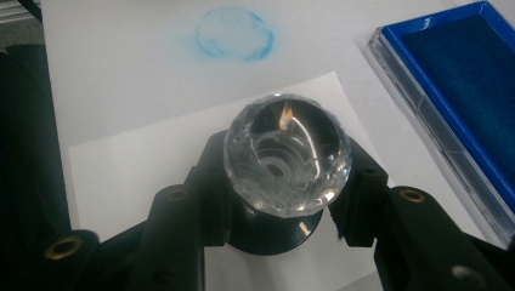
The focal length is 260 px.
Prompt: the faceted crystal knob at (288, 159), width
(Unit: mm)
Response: 42 mm

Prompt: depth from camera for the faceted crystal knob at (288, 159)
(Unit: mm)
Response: 89 mm

